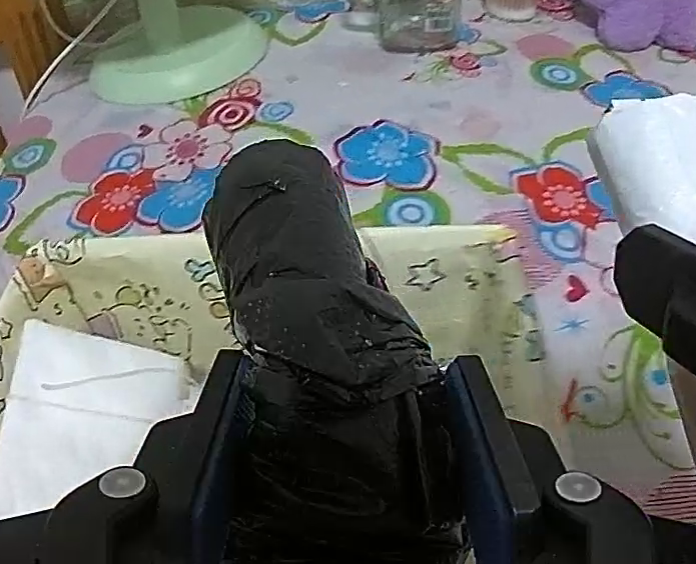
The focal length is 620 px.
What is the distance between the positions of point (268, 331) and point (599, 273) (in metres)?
0.283

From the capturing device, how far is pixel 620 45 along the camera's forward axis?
0.509 meters

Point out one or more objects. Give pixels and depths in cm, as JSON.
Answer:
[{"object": "yellow fabric bin", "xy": [468, 301], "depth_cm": 24.2}, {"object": "black plastic-wrapped roll", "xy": [312, 301], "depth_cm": 9.9}]

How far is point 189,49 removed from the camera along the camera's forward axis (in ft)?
1.668

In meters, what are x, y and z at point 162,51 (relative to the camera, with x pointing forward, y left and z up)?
(0.510, 0.168, 0.205)

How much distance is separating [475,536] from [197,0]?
0.646 m

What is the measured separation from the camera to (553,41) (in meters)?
0.527

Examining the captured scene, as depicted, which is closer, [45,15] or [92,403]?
[92,403]

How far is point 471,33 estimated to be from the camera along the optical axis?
54.5 centimetres

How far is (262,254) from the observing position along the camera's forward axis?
11.4cm

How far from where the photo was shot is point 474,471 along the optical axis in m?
0.091

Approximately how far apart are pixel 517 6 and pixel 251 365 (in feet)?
1.865

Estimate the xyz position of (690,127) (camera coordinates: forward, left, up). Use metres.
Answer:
(0.117, -0.075, 0.032)

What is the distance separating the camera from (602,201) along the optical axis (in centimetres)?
37.3

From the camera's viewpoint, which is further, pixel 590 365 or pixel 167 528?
pixel 590 365

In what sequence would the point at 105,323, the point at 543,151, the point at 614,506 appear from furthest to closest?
the point at 543,151, the point at 105,323, the point at 614,506

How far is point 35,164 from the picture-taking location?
44.2cm

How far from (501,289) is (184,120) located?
1.110ft
